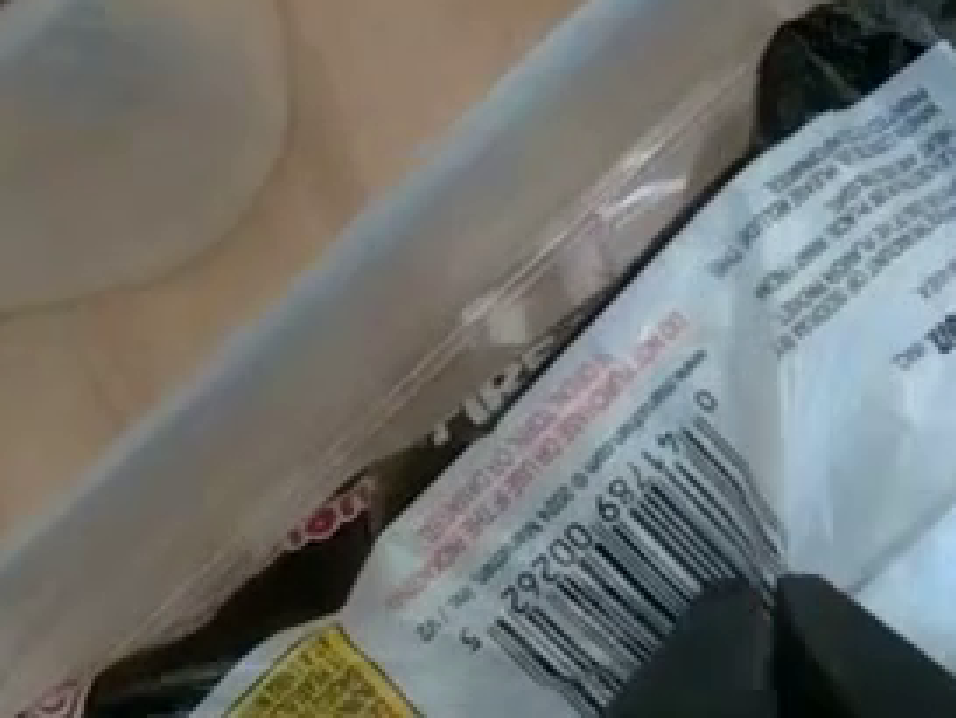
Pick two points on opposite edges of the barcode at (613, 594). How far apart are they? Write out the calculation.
Physical size ~ 3.1 cm
Edges: (524, 670), (751, 478)
Apparent size = sqrt((751 - 524)**2 + (670 - 478)**2) = 297 px
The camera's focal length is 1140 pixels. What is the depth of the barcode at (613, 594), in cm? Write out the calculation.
Depth = focal length * physical size / apparent size = 1140 * 3.1 / 297 = 11.9 cm
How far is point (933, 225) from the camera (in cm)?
12.0
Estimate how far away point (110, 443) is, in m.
0.120
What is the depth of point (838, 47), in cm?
12.4
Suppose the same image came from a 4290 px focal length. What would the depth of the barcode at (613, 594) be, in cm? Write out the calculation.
Depth = focal length * physical size / apparent size = 4290 * 3.1 / 297 = 44.8 cm
